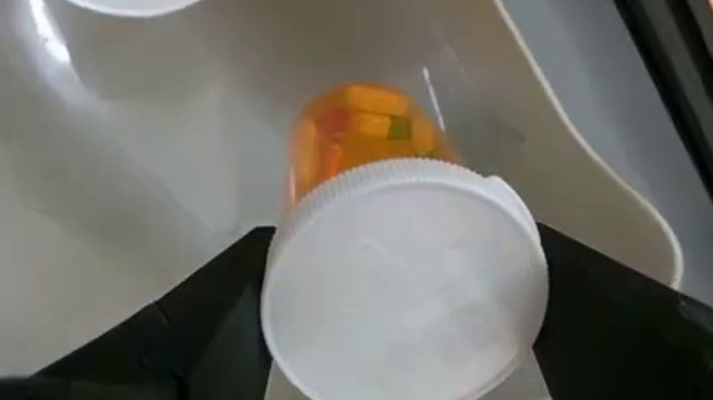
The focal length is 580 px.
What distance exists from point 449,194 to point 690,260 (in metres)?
0.197

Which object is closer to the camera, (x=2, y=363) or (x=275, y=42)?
(x=275, y=42)

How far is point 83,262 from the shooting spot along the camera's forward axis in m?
0.191

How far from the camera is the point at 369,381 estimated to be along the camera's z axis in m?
0.094

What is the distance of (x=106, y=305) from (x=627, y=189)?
17.0 centimetres

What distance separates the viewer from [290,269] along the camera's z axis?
0.279 feet

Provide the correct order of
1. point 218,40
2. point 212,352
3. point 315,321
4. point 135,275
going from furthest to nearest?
point 135,275, point 218,40, point 315,321, point 212,352

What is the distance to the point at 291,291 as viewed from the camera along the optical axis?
86mm

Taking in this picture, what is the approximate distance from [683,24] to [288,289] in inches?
6.44

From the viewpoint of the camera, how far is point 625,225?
0.167m

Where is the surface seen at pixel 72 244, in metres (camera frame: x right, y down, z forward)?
(-0.091, 0.014, 0.188)

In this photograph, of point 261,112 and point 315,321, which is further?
point 261,112

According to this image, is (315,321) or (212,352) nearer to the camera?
(212,352)

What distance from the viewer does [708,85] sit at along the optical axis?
192 millimetres

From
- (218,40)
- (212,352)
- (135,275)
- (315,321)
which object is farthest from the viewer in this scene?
(135,275)

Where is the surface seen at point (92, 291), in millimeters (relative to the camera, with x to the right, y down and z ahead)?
(-88, 30, 196)

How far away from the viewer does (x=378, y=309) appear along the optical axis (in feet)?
0.291

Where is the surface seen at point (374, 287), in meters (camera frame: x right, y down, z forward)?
(0.003, 0.013, 0.087)

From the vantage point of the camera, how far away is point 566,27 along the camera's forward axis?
0.185 m

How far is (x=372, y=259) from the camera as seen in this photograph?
86mm

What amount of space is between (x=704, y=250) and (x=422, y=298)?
19.6 centimetres

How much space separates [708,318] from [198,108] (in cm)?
14.4

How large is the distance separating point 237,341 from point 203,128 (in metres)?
0.112
